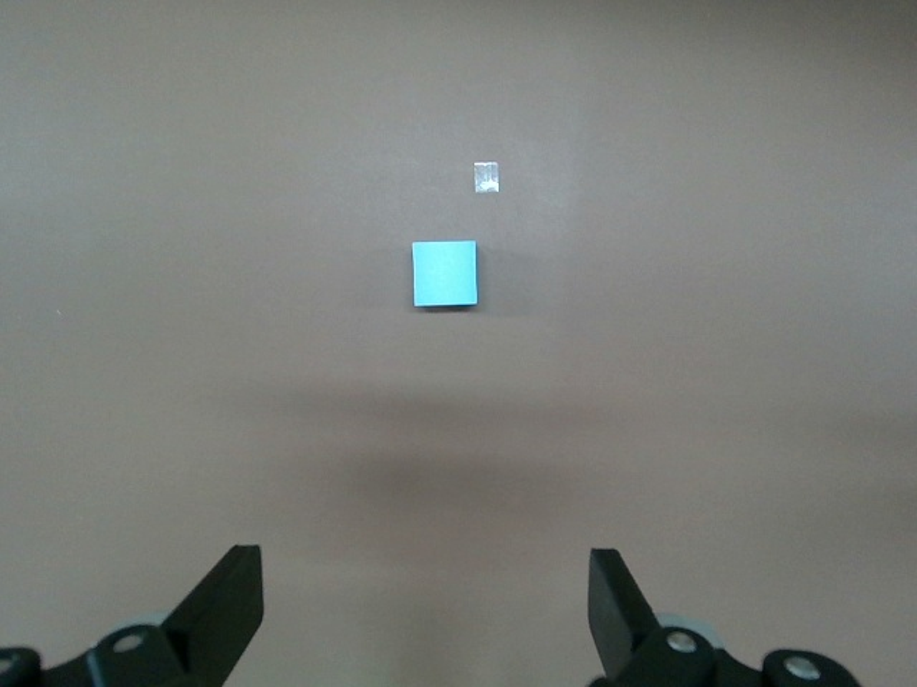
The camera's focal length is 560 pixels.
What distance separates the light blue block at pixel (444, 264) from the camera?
about 56.0cm
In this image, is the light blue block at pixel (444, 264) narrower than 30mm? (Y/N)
N
